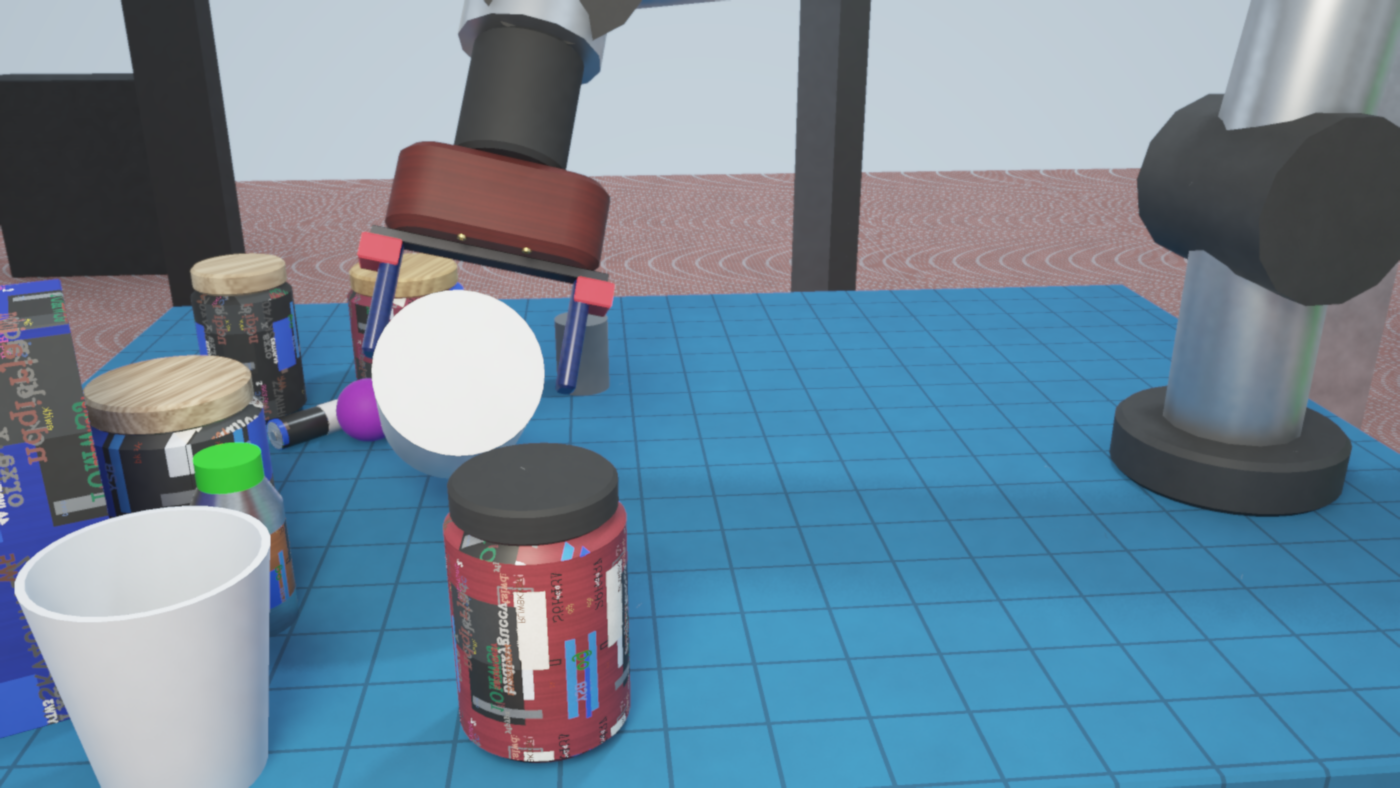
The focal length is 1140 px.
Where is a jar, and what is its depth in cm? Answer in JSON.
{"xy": [538, 600], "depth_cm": 43.2}
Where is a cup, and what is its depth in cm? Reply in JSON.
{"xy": [163, 663], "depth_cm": 40.2}
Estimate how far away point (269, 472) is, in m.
0.601
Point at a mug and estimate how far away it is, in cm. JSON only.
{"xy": [455, 379], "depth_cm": 54.5}
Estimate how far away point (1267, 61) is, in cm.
62.6
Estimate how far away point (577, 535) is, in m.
0.432
